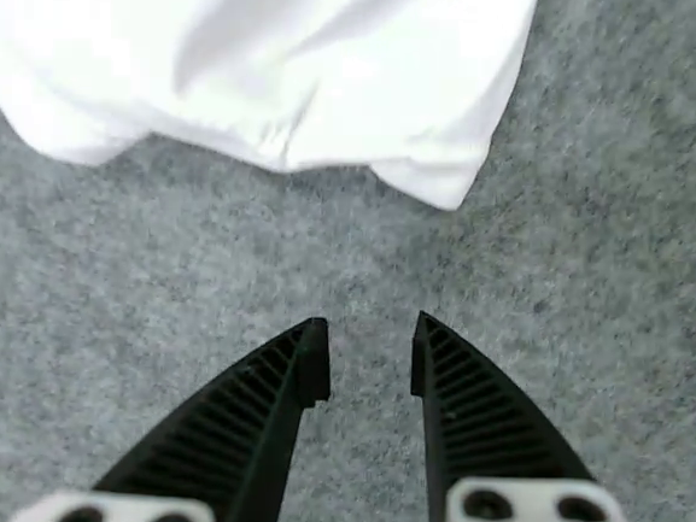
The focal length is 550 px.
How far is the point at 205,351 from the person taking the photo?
0.586 ft

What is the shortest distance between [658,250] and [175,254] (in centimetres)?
14.1

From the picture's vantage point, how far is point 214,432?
0.308 feet

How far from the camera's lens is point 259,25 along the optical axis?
9.8 cm

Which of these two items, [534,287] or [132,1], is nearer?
[132,1]

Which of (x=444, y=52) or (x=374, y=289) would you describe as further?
(x=374, y=289)

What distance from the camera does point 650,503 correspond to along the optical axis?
212 mm

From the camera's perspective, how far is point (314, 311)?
0.171m

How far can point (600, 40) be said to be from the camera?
133 millimetres

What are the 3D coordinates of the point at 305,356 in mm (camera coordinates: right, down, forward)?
(-9, 21, 121)

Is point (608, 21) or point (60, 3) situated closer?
point (60, 3)

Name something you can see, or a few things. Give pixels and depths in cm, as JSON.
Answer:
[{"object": "crumpled white shirt", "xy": [290, 58], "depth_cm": 10.5}]

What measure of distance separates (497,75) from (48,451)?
0.642 ft

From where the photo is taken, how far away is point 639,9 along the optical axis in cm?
13.0

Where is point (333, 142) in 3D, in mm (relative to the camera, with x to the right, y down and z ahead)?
(-3, -24, 111)

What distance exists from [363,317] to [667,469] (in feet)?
0.423

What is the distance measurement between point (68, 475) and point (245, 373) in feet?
0.449

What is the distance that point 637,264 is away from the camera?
164 mm
